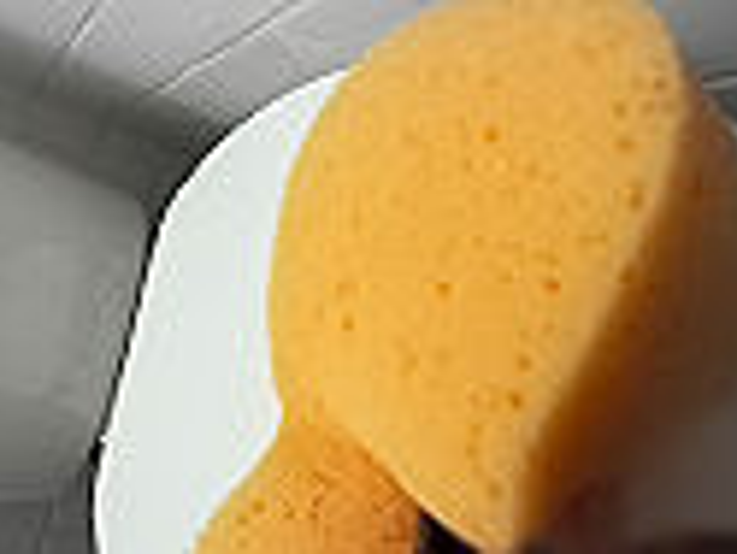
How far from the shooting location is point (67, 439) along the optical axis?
1.680 ft

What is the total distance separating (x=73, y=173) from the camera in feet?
1.756

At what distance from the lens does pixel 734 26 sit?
0.699 ft

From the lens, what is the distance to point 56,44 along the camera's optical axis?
18.13 inches

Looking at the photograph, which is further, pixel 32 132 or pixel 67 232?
pixel 32 132

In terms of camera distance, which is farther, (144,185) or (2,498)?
(144,185)

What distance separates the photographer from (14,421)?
1.569ft

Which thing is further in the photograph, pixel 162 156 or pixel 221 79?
pixel 162 156

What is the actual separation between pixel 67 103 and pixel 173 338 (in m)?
0.397

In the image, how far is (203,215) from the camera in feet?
1.339

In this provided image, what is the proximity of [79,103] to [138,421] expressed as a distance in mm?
413

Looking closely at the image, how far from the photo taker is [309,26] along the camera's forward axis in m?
0.311

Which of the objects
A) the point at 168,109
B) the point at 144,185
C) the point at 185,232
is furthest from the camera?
the point at 144,185

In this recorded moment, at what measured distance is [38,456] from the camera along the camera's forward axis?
1.658 feet

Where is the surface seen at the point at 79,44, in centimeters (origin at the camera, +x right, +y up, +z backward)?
(-24.6, 19.9, -44.5)

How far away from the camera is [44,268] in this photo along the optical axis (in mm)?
475

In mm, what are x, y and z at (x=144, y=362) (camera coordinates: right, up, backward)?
(-186, -71, -431)

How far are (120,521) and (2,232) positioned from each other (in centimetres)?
26.7

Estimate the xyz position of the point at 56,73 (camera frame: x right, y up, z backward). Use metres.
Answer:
(-0.322, 0.210, -0.538)

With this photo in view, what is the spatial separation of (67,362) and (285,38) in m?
0.368

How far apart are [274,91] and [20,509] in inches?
24.62

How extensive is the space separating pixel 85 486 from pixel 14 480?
209mm

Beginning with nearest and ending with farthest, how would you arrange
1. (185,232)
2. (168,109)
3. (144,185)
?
(185,232), (168,109), (144,185)
